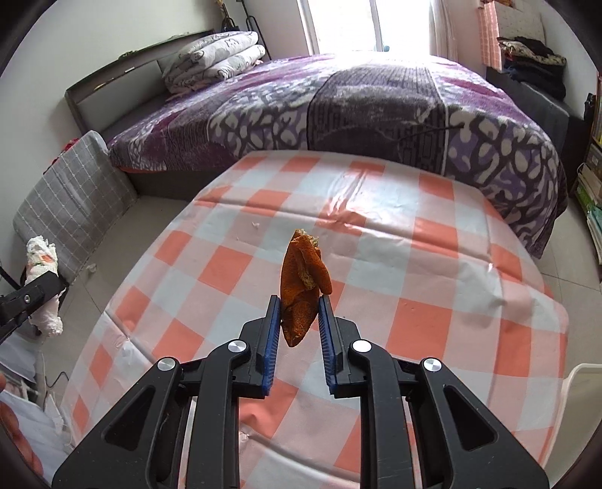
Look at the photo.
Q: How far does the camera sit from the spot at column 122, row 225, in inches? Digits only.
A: 36.9
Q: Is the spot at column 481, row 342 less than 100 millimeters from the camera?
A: no
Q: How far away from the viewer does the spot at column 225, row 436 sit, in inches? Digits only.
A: 1.5
